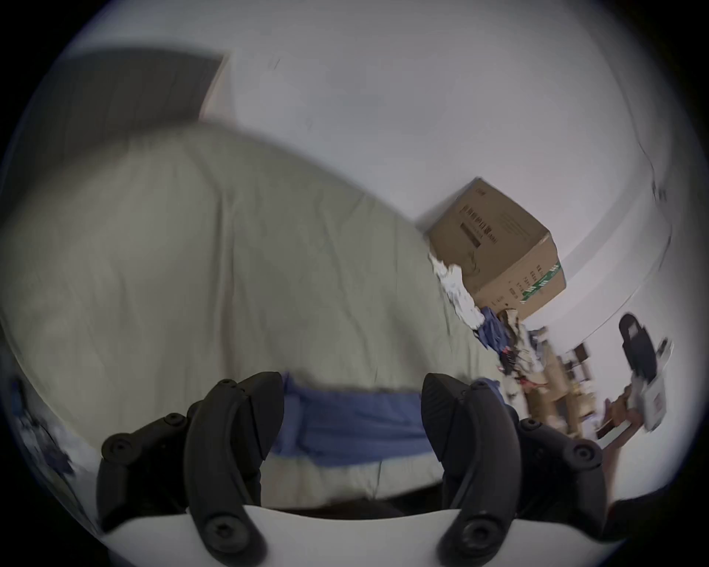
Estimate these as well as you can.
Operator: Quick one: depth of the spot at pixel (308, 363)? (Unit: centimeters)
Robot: roughly 27.1 cm
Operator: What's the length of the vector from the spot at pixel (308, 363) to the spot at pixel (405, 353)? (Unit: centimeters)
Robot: roughly 21.8 cm
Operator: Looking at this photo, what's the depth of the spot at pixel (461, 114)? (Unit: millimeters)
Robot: roughly 749 mm
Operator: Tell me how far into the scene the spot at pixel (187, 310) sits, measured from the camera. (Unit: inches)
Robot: roughly 8.2 in
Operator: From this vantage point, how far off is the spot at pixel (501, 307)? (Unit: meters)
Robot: roughly 0.841 m
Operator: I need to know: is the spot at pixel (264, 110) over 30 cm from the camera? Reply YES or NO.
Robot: YES
